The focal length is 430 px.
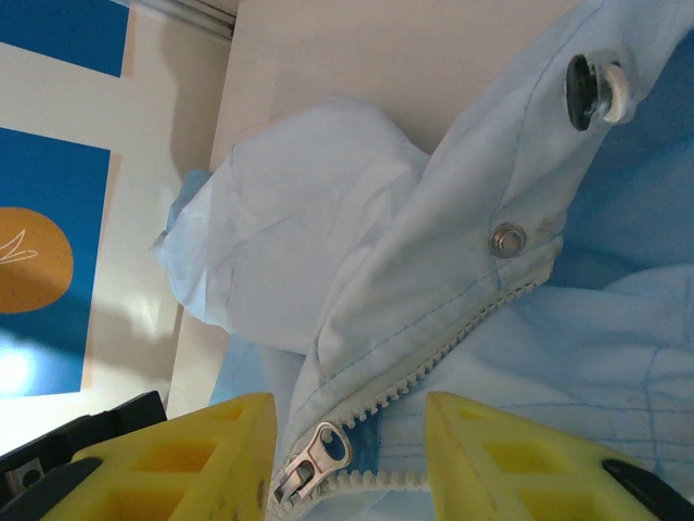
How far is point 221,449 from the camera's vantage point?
0.221 ft

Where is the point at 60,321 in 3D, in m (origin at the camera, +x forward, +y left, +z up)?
(0.679, 0.458, -0.099)

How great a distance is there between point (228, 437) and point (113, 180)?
704 mm

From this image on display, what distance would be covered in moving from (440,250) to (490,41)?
200mm

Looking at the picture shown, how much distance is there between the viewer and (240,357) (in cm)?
51.0

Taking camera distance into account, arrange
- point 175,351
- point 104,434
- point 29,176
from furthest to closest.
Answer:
point 175,351 → point 29,176 → point 104,434

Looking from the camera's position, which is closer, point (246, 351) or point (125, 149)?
point (246, 351)

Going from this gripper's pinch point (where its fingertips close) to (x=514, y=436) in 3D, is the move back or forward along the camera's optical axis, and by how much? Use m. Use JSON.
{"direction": "back", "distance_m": 0.022}

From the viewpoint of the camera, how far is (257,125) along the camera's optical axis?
536 mm

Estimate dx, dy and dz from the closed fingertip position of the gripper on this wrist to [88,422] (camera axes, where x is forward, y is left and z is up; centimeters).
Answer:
(8.1, 10.8, -3.4)

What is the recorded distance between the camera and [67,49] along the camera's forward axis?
58.4cm

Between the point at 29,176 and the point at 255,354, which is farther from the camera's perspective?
the point at 29,176

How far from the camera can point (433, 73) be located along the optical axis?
308 millimetres

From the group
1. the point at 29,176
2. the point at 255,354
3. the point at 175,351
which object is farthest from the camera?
the point at 175,351

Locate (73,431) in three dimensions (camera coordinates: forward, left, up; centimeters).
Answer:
(17.0, 11.0, -6.9)

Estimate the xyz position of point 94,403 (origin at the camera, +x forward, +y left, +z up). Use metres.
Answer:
(0.749, 0.444, -0.253)

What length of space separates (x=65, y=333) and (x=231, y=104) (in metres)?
0.457

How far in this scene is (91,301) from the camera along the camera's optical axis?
69.8cm

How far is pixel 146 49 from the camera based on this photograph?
63.9cm

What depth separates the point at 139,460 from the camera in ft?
0.214

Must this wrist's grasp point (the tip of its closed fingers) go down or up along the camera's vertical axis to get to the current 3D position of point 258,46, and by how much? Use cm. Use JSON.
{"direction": "up", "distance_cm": 31.4}

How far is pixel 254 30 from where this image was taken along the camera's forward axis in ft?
1.857

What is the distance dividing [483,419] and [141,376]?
83.6 centimetres

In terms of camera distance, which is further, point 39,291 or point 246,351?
point 39,291

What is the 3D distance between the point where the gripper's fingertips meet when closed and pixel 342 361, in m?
0.046

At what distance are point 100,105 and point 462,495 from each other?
2.382 feet

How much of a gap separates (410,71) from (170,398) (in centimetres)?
66.6
